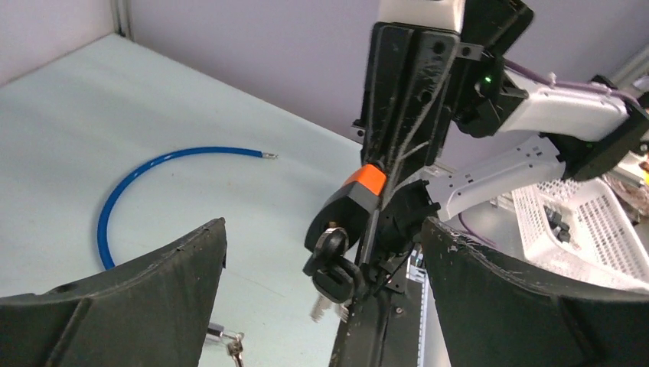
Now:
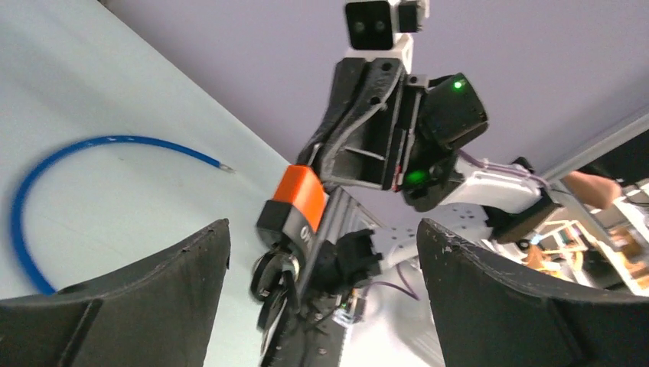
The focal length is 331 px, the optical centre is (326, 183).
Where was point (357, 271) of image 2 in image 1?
[413, 224]
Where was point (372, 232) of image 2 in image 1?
[426, 182]
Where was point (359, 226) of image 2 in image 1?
[418, 176]
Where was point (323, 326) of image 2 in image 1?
[395, 286]
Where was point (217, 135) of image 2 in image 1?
[255, 126]
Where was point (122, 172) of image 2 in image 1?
[177, 185]
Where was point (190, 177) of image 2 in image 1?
[237, 173]
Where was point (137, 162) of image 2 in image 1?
[187, 173]
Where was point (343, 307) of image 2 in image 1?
[416, 263]
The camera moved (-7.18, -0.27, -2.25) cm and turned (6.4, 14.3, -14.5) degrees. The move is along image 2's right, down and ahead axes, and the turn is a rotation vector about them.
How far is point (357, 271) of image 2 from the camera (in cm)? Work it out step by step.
In image 1: (413, 224)
Lens distortion: small
Corrected for the turn = (413, 224) rotated by (-6.4, -14.3, 14.5) degrees = (313, 270)
Disparity in x = 313 − 357 = -44 px
Pixels from centre = 313 − 326 = -13 px
Depth = (focal length × move right − pixels from centre × move ahead) ÷ disparity = (331 × (-7.18) − (-13) × (-2.25)) ÷ (-44) = (-2376.58 − 29.25) ÷ (-44) = -2405.83 ÷ (-44) = 54.7 cm
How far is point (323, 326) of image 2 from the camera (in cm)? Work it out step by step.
In image 1: (395, 286)
Lens distortion: small
Corrected for the turn = (395, 286) rotated by (-6.4, -14.3, 14.5) degrees = (280, 331)
Disparity in x = 280 − 323 = -43 px
Pixels from centre = 280 − 326 = -46 px
Depth = (focal length × move right − pixels from centre × move ahead) ÷ disparity = (331 × (-7.18) − (-46) × (-2.25)) ÷ (-43) = (-2376.58 − 103.5) ÷ (-43) = -2480.08 ÷ (-43) = 57.7 cm
